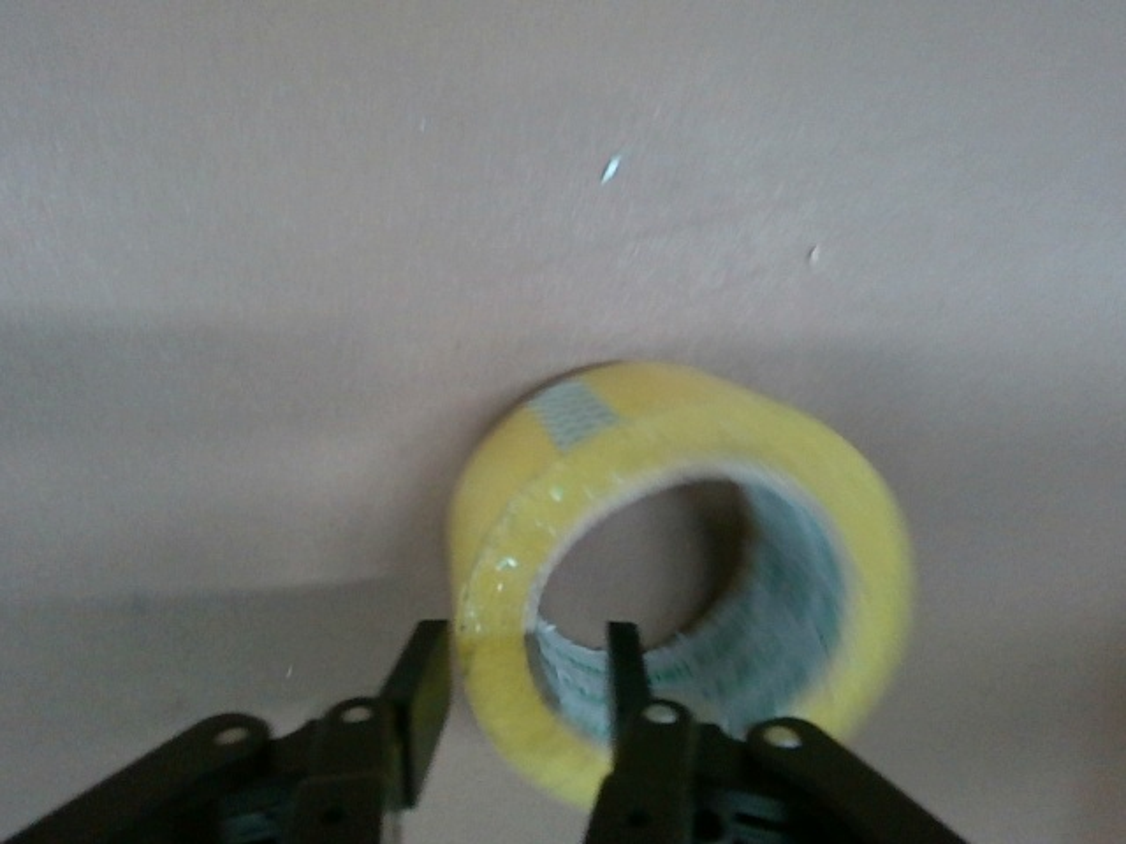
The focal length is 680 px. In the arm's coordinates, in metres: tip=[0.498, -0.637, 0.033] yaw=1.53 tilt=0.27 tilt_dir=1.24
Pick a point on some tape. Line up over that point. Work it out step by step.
Tape: pixel (704, 449)
Going straight down, the gripper lands at: (525, 687)
Error right in the image ≈ 0.036 m
Error up in the image ≈ 0.061 m
Image right, in the arm's axes = (cos(yaw), sin(yaw)) = (cos(1.53), sin(1.53)) = (0.041, 0.999)
Image up, in the arm's axes = (-sin(yaw), cos(yaw)) = (-0.999, 0.041)
Move = error right × image right + error up × image up = 0.036 × (0.041, 0.999) + 0.061 × (-0.999, 0.041) = (-0.059, 0.038) m
New position = tip + move = (0.498, -0.637) + (-0.059, 0.038) = (0.439, -0.599) m
Distance to move = √((-0.059)² + 0.038²) = 0.070 m
Lined up to begin with (within 0.02 m)? 0.070 ≥ 0.02, so no
